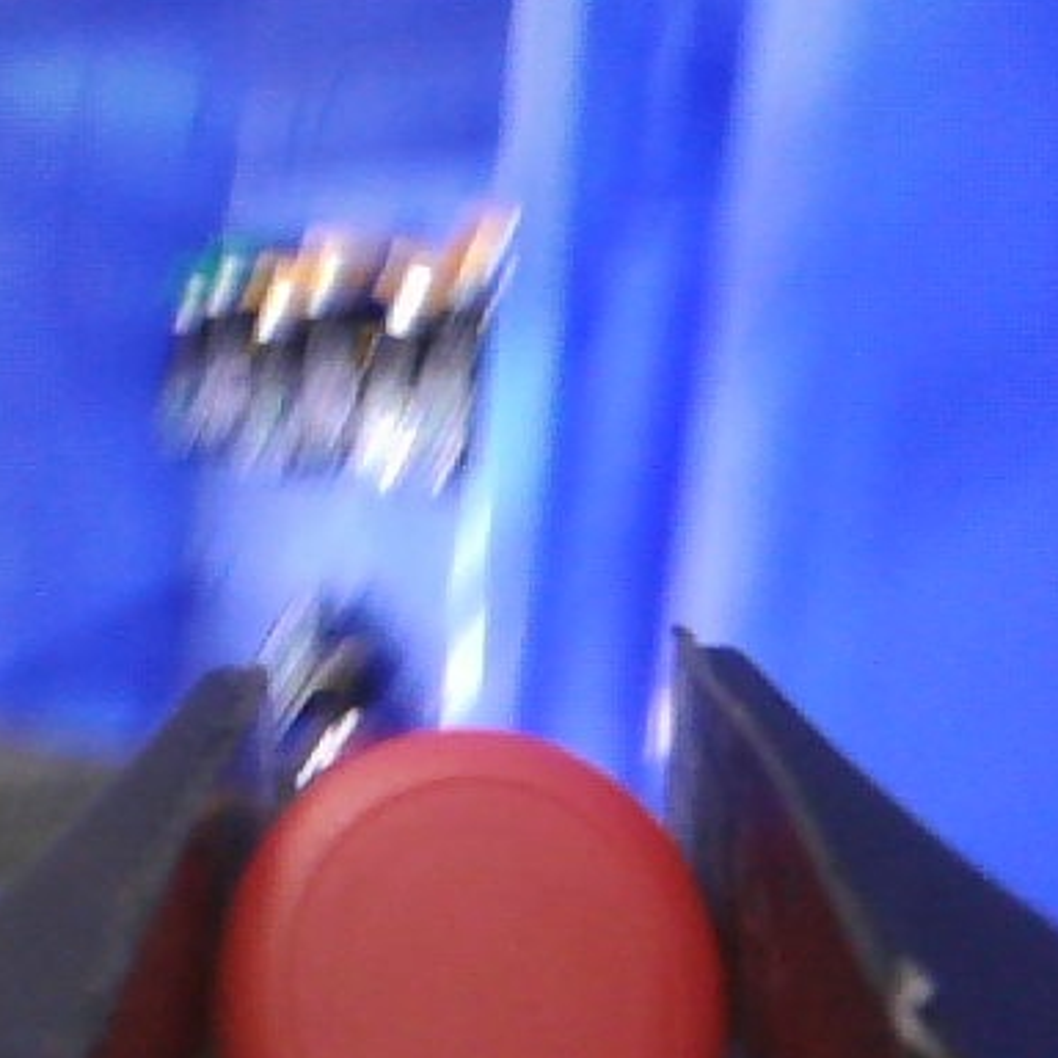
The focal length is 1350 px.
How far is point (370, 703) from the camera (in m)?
0.48
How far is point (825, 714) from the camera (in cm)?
18.3
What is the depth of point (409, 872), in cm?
9.2
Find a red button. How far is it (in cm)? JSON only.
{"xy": [464, 910], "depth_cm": 9.1}
